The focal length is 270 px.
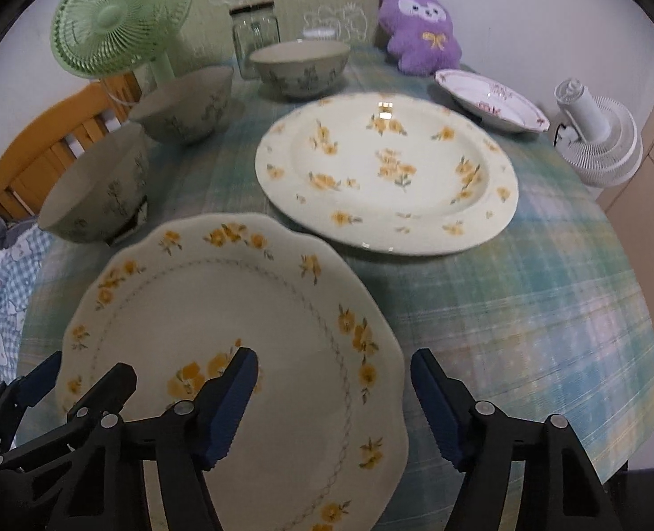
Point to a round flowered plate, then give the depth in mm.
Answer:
[384, 172], 215 mm

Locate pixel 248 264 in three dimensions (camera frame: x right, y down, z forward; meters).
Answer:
(-0.046, -0.001, 0.158)

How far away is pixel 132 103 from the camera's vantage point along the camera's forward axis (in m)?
0.419

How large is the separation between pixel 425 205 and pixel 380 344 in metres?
0.120

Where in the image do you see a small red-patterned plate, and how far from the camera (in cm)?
[491,99], 31.5 cm

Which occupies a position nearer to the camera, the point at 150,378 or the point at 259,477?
the point at 259,477

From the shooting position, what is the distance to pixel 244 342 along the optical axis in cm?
14.5

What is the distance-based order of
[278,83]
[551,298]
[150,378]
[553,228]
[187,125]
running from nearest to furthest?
[150,378] → [551,298] → [553,228] → [187,125] → [278,83]

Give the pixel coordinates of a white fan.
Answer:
[598, 141]

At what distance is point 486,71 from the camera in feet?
1.502

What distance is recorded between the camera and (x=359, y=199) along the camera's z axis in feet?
0.641

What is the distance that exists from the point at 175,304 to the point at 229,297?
39 millimetres

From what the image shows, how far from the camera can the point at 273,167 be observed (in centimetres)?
18.3

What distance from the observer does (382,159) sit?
0.224 metres

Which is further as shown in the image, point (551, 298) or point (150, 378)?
point (551, 298)

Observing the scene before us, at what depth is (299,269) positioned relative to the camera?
14.6cm

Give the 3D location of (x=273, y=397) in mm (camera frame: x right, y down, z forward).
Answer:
(-28, 68, 129)

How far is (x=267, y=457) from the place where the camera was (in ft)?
0.365

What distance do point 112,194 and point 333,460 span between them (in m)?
0.220

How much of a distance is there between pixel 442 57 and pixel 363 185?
0.355 meters
